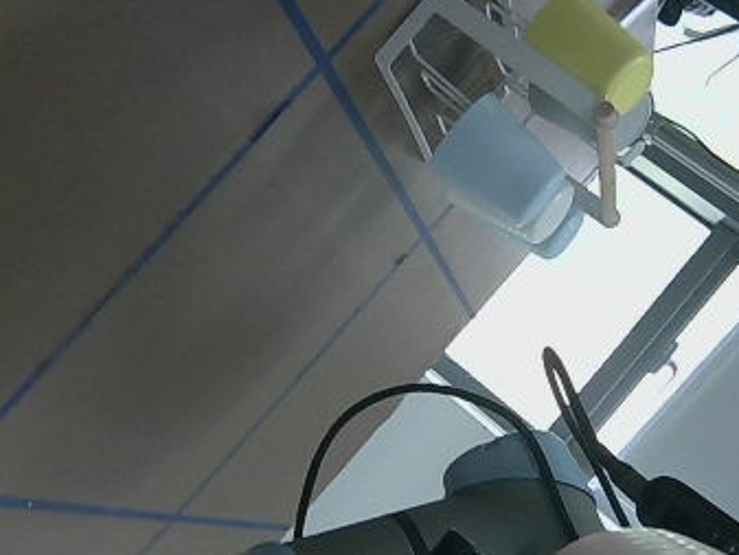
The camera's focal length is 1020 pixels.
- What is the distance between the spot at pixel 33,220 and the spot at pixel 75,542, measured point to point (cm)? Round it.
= 42
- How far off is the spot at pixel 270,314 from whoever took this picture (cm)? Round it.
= 92
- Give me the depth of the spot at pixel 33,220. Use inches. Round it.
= 23
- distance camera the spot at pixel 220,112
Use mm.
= 664
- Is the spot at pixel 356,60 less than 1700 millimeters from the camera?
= Yes
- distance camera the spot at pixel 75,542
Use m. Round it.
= 0.92
